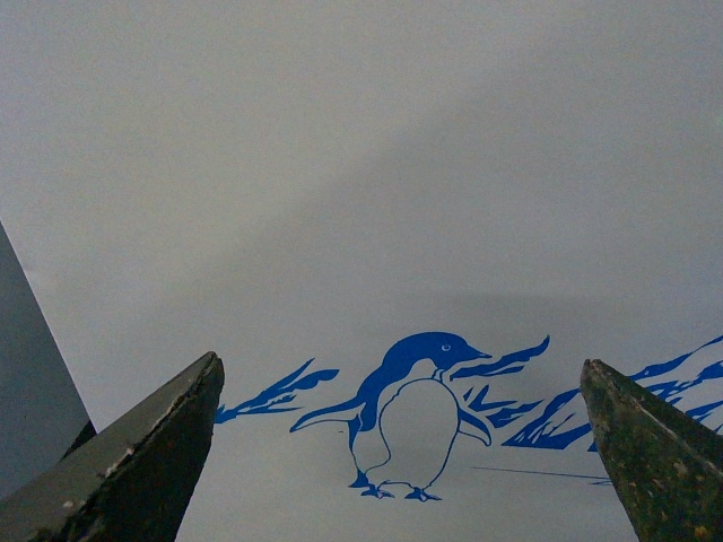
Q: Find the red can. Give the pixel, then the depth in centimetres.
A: I can't find the red can in this picture.
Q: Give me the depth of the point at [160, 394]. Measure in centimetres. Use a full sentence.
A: From the viewpoint of this photo, the point at [160, 394] is 8.2 cm away.
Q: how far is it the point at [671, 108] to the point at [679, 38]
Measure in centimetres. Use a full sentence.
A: The point at [671, 108] and the point at [679, 38] are 2.2 cm apart.
